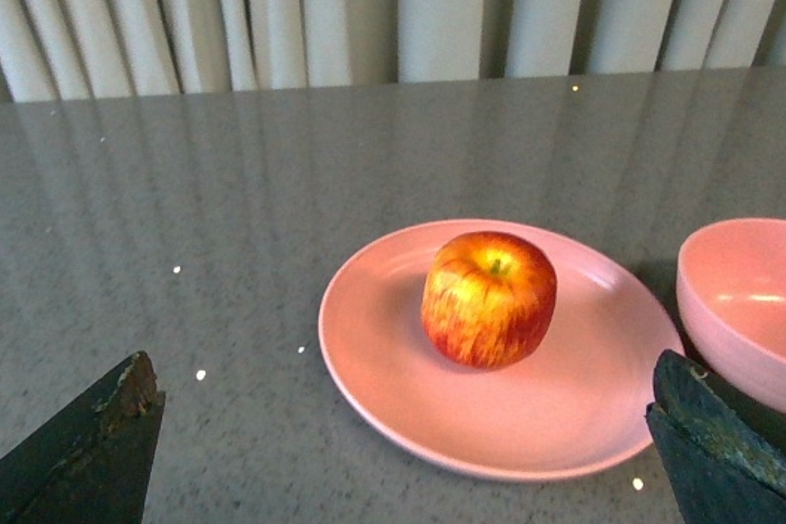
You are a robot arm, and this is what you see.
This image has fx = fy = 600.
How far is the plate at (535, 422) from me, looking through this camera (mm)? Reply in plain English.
The plate at (535, 422) is at a depth of 301mm.
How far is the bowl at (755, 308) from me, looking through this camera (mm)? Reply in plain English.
The bowl at (755, 308) is at a depth of 359mm.
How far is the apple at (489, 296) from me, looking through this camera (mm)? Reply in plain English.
The apple at (489, 296) is at a depth of 290mm.
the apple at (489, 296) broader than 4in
no
